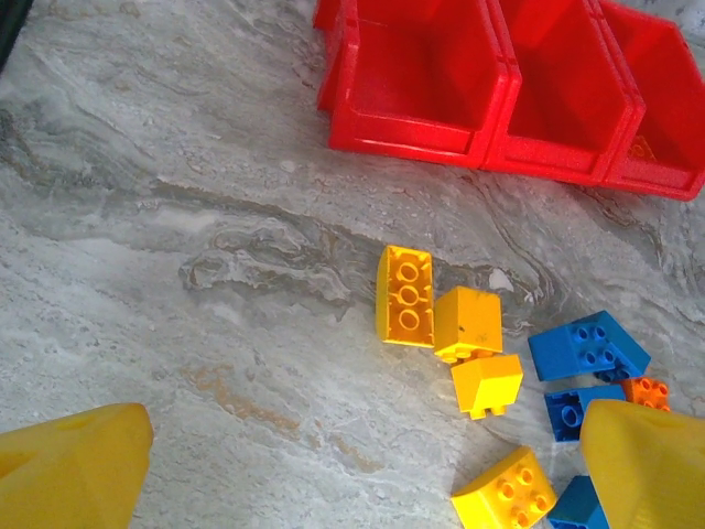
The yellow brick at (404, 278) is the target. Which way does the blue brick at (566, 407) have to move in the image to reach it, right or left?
Left.
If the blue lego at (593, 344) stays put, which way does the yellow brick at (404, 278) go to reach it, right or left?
Right.
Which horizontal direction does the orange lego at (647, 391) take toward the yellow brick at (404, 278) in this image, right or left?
Left.
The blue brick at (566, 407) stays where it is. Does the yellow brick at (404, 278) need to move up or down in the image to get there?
Down.
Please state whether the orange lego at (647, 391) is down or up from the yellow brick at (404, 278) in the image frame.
Down.
